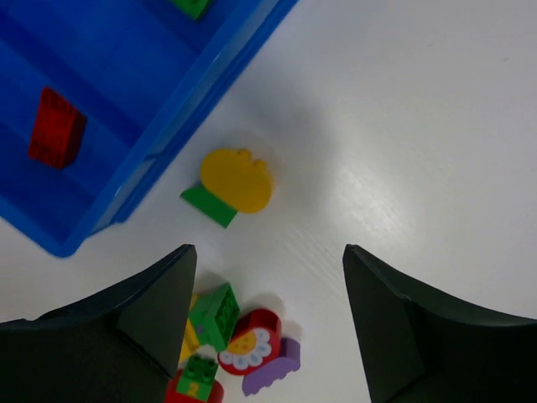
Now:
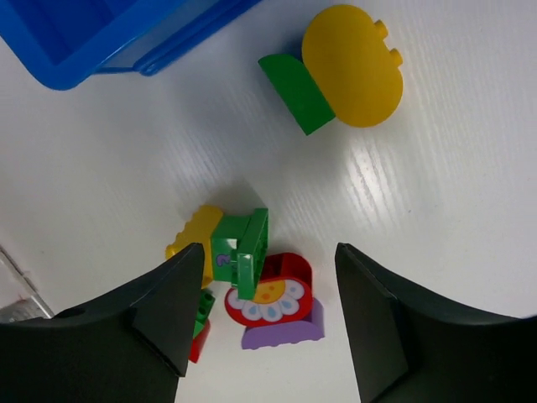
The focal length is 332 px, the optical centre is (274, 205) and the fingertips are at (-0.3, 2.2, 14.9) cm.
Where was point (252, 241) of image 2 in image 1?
[215, 307]
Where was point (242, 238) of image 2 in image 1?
[209, 307]
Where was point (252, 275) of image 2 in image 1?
[218, 333]
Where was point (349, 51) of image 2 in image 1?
[228, 173]
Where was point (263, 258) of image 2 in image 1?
[234, 319]
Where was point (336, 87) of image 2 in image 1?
[230, 195]
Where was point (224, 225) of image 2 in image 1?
[198, 303]
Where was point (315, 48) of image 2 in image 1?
[208, 178]
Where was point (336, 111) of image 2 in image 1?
[236, 208]
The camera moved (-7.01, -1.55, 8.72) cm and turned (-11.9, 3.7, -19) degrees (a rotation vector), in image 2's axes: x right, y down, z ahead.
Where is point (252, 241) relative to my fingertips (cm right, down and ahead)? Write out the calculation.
In image 1: (215, 307)
Lens distortion: small
With the camera's turn undone = (215, 307) rotated by (11.9, -3.7, 19) degrees = (177, 210)
Disparity in x = 177 − 252 = -75 px
Pixels from centre = 177 − 274 = -97 px
Depth = (focal length × move right − pixels from centre × move ahead) / disparity = (332 × (-7.01) − (-97) × 8.72) / (-75) = (-2327.32 − (-845.84)) / (-75) = -1481.48 / (-75) = 19.8 cm
Right of the camera = (x − centre x) × depth / focal length = (252 − 274) × 19.8 / 332 = -1.3 cm
Down from the camera = (y − centre y) × depth / focal length = (241 − 205) × 19.8 / 332 = 2.1 cm
Offset = (right, down, depth) − fingertips = (-1.3, 2.1, 19.8) − (-0.3, 2.2, 14.9) = (-1.0, -0.1, 4.9) cm
Is that point where the fingertips would close? no
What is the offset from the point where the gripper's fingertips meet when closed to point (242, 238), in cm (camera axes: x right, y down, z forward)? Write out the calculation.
In image 1: (209, 307)
Lens distortion: small
With the camera's turn undone = (209, 307) rotated by (11.9, -3.7, 19) degrees = (171, 208)
Disparity in x = 171 − 242 = -71 px
Pixels from centre = 171 − 274 = -103 px
Depth = (focal length × move right − pixels from centre × move ahead) / disparity = (332 × (-7.01) − (-103) × 8.72) / (-71) = (-2327.32 − (-898.16)) / (-71) = -1429.16 / (-71) = 20.1 cm
Right of the camera = (x − centre x) × depth / focal length = (242 − 274) × 20.1 / 332 = -1.9 cm
Down from the camera = (y − centre y) × depth / focal length = (238 − 205) × 20.1 / 332 = 2.0 cm
Offset = (right, down, depth) − fingertips = (-1.9, 2.0, 20.1) − (-0.3, 2.2, 14.9) = (-1.6, -0.2, 5.2) cm
Is that point where the fingertips would close? no
